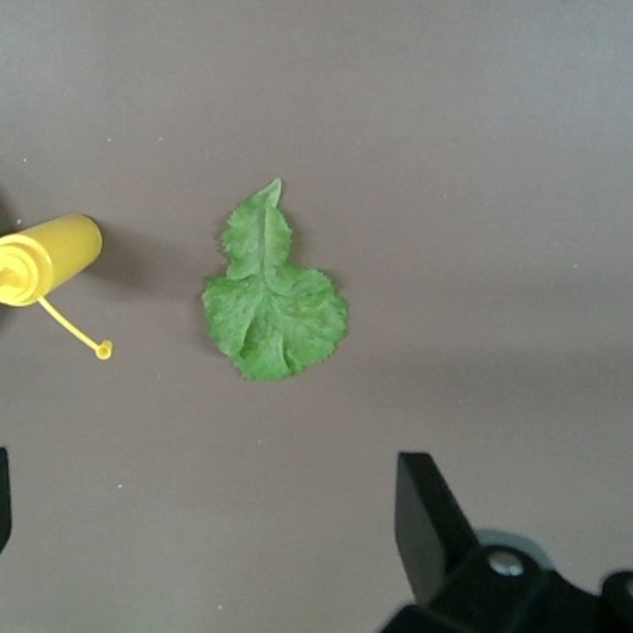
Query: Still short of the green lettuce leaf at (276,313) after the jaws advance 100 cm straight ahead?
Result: no
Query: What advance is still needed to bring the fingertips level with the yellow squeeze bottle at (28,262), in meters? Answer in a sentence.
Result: Along the tool axis, the yellow squeeze bottle at (28,262) sits beyond the tool tip by 0.256 m.
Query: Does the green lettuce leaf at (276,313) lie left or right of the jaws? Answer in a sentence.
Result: The side of the gripper that the green lettuce leaf at (276,313) is on is the right.
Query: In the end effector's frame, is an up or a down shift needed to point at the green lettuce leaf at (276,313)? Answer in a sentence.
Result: For pointing at the green lettuce leaf at (276,313), the required vertical shift in the tool frame is down.
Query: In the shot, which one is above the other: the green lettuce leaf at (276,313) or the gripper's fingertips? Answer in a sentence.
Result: The green lettuce leaf at (276,313) appears above the gripper's fingertips in the shot.
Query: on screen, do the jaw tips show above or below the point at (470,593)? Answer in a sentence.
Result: In the frame, the jaw tips are above the point at (470,593).
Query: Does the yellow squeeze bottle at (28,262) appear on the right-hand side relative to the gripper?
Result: no
